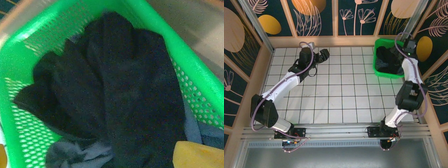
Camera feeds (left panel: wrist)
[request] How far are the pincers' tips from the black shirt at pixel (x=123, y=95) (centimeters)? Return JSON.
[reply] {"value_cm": 13.1}
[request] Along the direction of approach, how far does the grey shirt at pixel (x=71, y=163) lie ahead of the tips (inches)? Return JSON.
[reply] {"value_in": 4.8}
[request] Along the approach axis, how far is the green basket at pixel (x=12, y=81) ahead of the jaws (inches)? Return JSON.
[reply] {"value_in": 8.8}
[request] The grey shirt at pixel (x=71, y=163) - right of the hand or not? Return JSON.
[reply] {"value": false}
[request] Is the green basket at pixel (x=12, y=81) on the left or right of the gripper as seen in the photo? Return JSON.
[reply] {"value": "left"}
